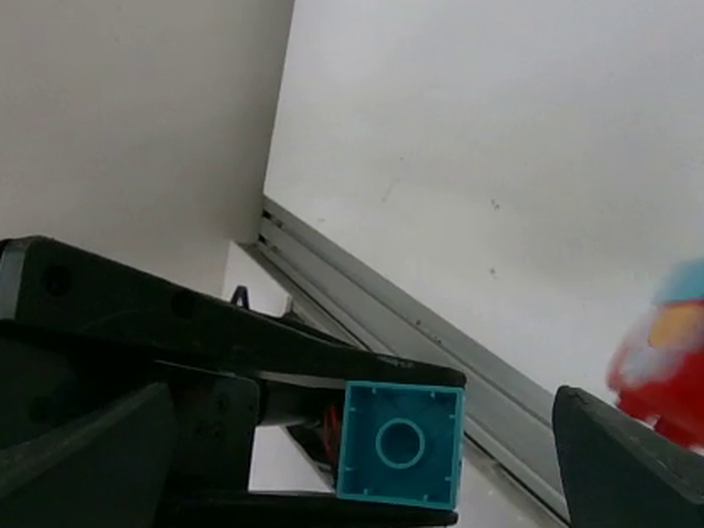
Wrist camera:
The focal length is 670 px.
**Question:** A helper must lay a rope straight from the camera to one object. Which requires the shortest rope, the cyan lego at (x=400, y=456) or the red lego at (x=682, y=352)?
**Answer:** The cyan lego

**Question:** If the camera may only move in a straight line, which of the cyan lego at (x=400, y=456) or the red lego at (x=682, y=352) is the longer trip to bump?
**Answer:** The red lego

**Question:** If the red lego at (x=682, y=352) started tipping sideways toward the cyan lego at (x=400, y=456), which side of the red lego at (x=682, y=352), left or right as the camera sees it, would need a brace?
**Answer:** Left

**Question:** After turning the image 90 degrees counterclockwise, is the cyan lego at (x=400, y=456) above or below the red lego at (x=682, y=352)?
**Answer:** Below

